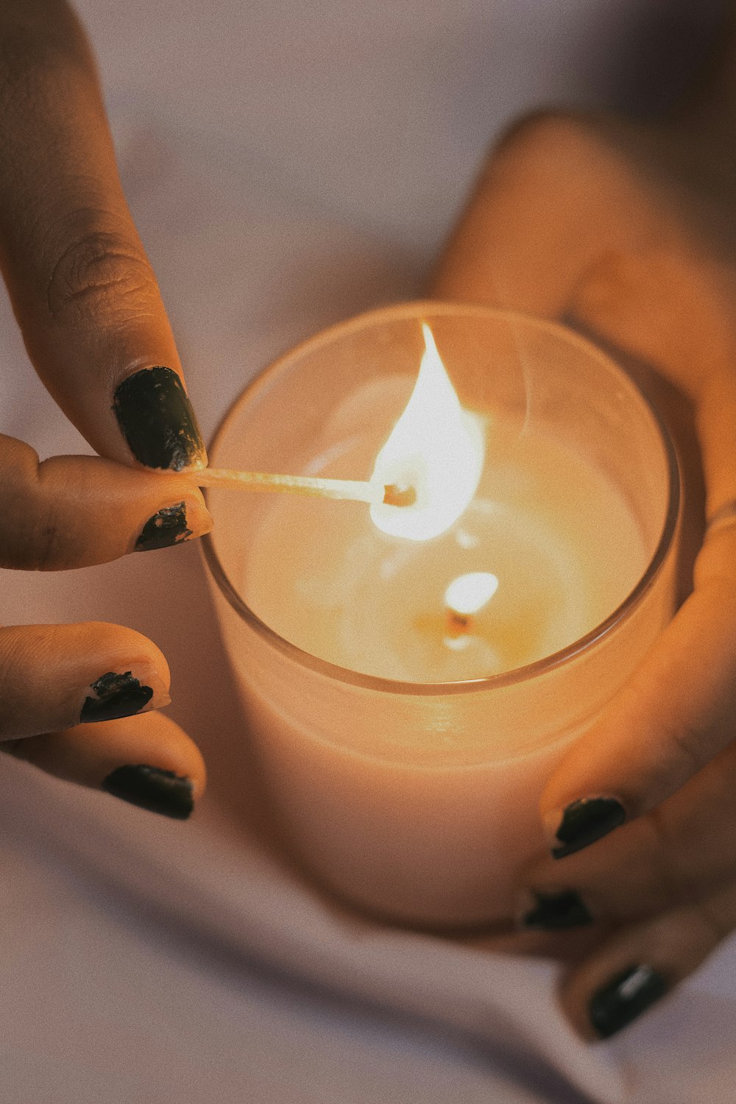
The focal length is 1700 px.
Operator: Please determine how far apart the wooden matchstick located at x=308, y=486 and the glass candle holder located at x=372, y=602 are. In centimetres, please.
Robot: 6.1 centimetres.
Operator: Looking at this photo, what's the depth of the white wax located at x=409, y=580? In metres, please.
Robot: 0.301 metres.
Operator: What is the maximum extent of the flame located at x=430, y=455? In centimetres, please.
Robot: 3.3 centimetres.
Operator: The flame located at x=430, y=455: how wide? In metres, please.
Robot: 0.016 metres.
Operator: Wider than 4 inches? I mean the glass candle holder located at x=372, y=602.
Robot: No.
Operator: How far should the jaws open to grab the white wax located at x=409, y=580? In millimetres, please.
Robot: 70 millimetres.
